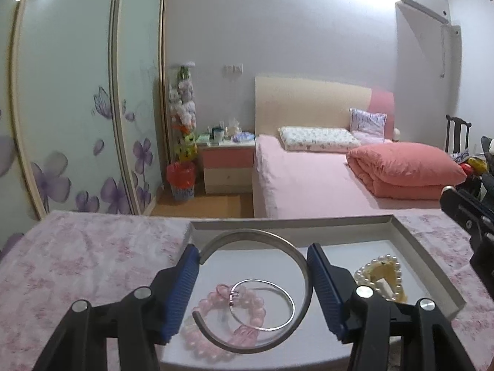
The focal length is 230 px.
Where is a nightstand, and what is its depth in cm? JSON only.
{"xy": [227, 162], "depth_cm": 191.1}
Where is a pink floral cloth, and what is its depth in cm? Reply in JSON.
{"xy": [74, 255], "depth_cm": 26.7}
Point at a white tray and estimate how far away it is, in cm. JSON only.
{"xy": [350, 242], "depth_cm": 32.2}
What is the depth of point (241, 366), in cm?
16.0
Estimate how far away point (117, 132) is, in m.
1.24
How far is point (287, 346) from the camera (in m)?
0.18
